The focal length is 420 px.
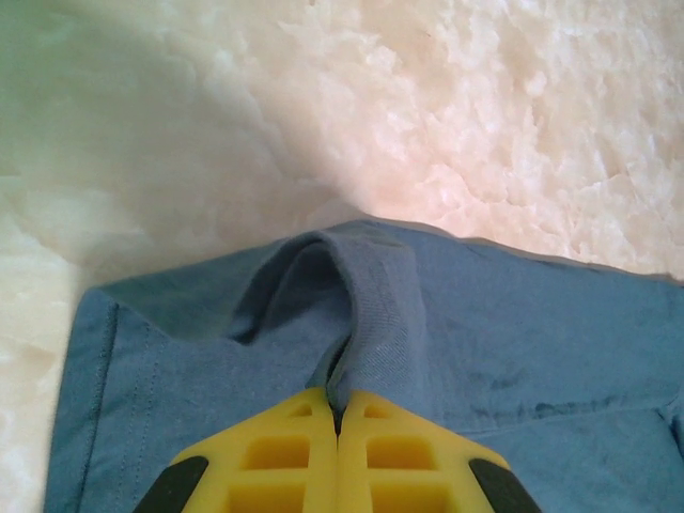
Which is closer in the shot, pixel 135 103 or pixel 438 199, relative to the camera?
pixel 135 103

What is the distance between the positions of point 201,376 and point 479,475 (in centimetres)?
14.7

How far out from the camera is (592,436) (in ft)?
1.025

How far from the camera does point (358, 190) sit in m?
0.224

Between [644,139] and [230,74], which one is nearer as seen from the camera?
[230,74]

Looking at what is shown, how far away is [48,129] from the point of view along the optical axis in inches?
6.25

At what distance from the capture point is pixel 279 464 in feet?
0.238

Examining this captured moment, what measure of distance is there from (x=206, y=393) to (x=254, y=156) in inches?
4.30

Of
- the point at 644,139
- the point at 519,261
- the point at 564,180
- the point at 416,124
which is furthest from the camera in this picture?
the point at 644,139

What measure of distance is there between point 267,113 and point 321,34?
0.055m

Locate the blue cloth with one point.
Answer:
(362, 321)

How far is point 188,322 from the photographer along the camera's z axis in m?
0.177

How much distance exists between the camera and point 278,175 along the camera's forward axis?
0.665 ft

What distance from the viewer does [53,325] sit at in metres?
0.158

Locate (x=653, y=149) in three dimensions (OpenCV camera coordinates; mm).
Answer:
(285, -99, 372)

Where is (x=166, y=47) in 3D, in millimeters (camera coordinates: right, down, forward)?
(-73, -92, 180)

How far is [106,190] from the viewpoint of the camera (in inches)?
6.59

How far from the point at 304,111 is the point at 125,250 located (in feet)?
0.350
